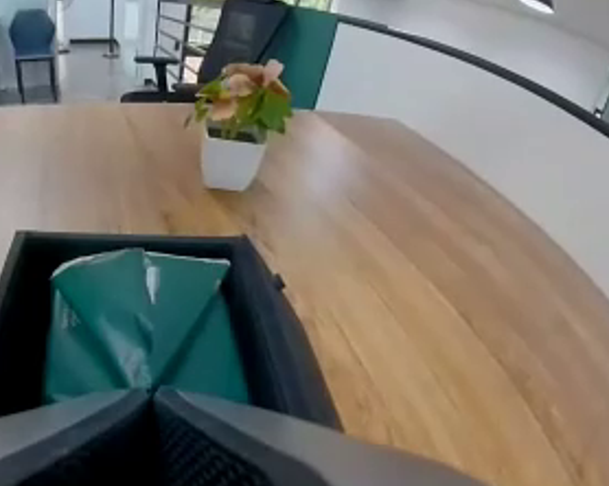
the green wrapper at (130, 329) range from camera (inches): 4.6
less depth (pixel (406, 235) vs pixel (196, 187)): pixel (196, 187)
measured depth of pixel (432, 425) (inches): 10.2
depth reading for pixel (202, 246) (inches): 6.8
